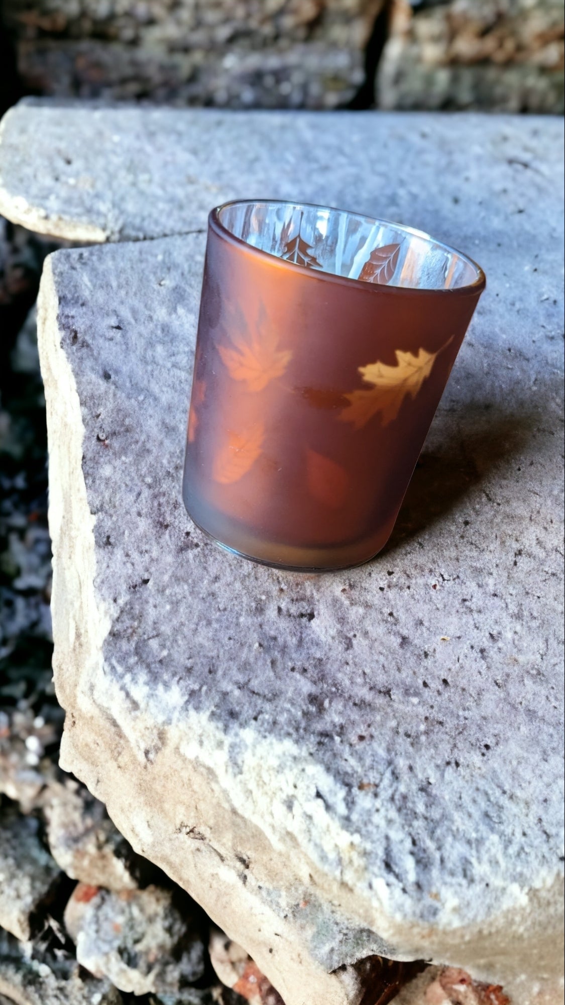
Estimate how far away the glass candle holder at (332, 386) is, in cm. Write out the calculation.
Edge pixels: (332, 208), (332, 569)
Actual span: about 8.3 cm
Span in the image = 569 - 208 = 361 px
Focal length: about 830 px
Depth = focal length * actual span / span in the image = 830 * 8.3 / 361 = 19.1 cm
